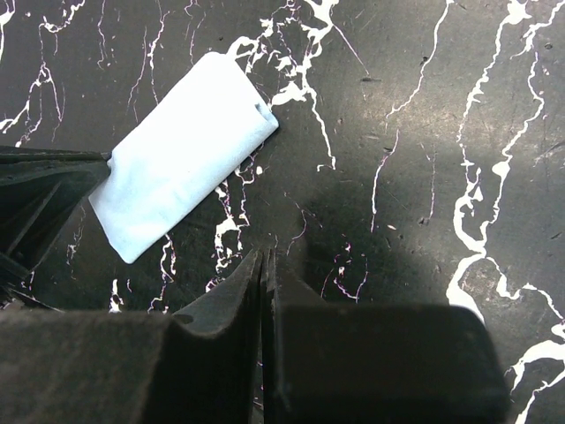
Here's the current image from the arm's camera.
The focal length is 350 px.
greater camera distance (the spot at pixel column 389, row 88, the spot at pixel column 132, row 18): The spot at pixel column 132, row 18
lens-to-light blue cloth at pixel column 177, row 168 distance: 21.4 centimeters
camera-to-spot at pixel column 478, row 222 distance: 16.9 centimeters
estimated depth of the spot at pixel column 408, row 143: 17.4 centimeters
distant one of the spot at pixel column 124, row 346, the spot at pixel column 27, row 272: The spot at pixel column 27, row 272
